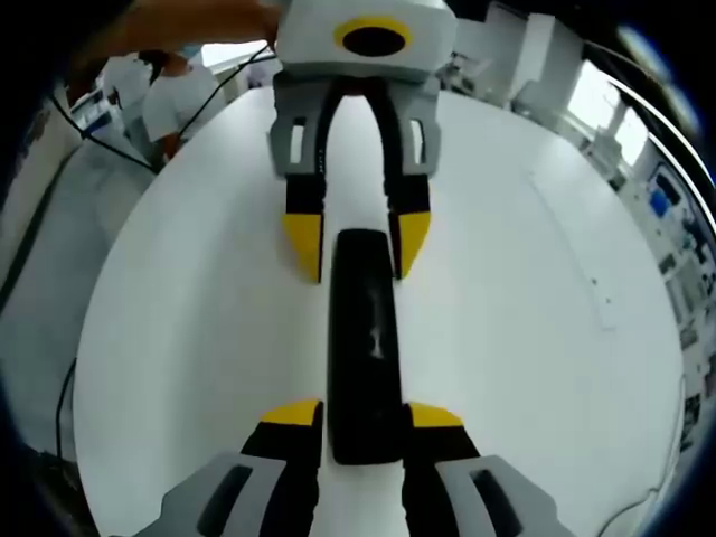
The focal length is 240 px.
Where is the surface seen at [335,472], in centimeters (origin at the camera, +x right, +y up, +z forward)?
(-1.4, -10.8, 10.6)

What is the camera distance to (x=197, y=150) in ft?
0.894

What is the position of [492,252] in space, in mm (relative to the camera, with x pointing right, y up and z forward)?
(120, 31, 188)

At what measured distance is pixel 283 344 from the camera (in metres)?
0.142

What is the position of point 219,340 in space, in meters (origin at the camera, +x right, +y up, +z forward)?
(-0.096, -0.037, 0.139)

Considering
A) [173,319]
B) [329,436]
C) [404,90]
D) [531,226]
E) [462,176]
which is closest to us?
[404,90]

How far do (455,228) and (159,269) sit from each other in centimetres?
28.0

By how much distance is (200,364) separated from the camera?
130 mm

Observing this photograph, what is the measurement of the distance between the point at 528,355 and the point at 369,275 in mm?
138

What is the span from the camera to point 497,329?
0.501ft

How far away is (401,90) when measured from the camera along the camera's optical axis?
0.312 feet

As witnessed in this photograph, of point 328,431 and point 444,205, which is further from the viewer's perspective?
point 444,205

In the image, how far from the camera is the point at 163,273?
0.529 ft

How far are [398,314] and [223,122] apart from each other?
1.608 ft

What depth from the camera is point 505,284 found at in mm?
172

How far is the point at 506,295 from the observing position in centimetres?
16.7

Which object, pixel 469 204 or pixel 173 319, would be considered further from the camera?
pixel 469 204

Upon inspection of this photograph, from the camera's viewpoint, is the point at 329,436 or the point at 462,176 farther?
the point at 462,176

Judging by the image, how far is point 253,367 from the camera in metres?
0.133

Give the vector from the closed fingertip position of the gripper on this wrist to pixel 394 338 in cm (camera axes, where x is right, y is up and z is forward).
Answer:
(0.8, 2.6, 0.3)

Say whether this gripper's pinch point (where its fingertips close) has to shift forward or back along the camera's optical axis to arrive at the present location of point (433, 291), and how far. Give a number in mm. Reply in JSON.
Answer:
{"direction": "forward", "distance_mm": 38}

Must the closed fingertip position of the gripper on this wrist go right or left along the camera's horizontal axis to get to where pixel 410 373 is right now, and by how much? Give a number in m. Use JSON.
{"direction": "right", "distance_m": 0.020}

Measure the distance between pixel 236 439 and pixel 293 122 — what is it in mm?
188

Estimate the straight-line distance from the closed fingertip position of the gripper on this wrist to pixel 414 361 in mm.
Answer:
28

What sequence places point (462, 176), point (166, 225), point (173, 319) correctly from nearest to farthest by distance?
point (173, 319), point (166, 225), point (462, 176)

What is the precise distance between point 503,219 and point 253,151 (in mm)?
317

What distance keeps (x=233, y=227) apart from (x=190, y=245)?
0.152 ft
